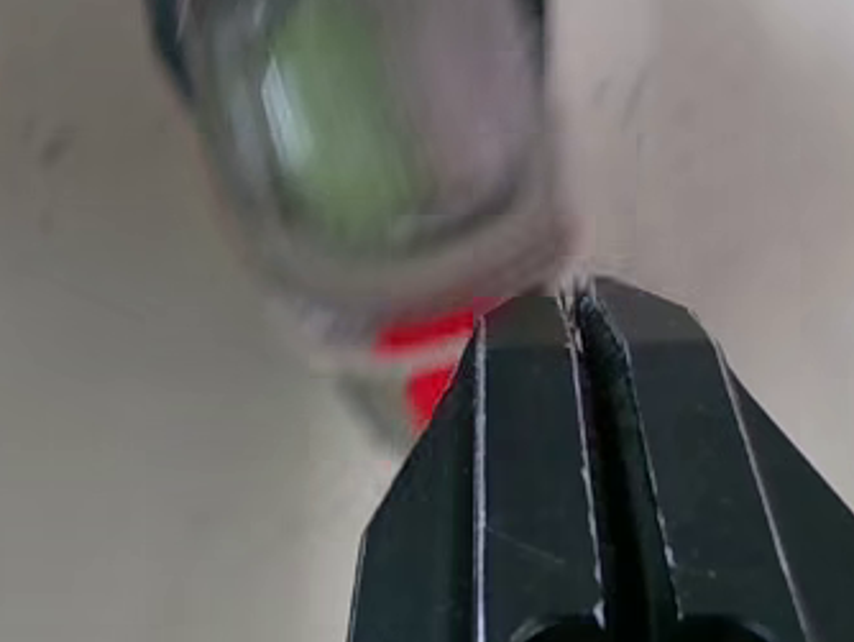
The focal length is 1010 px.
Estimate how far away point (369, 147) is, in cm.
12.8
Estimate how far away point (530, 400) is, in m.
0.07
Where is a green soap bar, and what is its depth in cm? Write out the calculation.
Location: (351, 172)
Endpoints: (294, 3), (375, 243)
Size in the image = sqrt((375 - 294)^2 + (243 - 3)^2) = 253 px
True size: about 3.3 cm
Distance from the camera = focal length * true size / size in the image = 1010 * 3.3 / 253 = 13.2 cm
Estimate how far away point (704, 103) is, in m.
0.23
